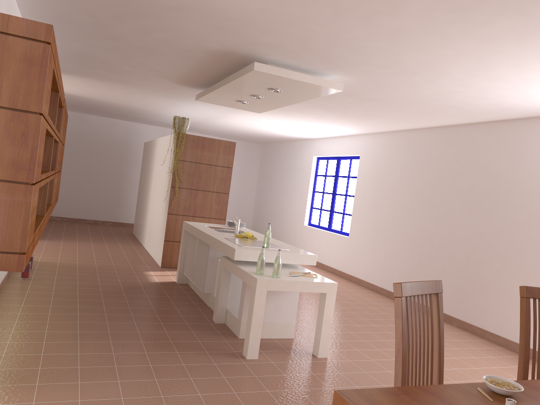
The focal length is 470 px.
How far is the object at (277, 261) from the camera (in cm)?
385.1
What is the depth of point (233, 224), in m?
6.160
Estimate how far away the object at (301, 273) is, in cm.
409.3
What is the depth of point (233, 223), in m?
6.159
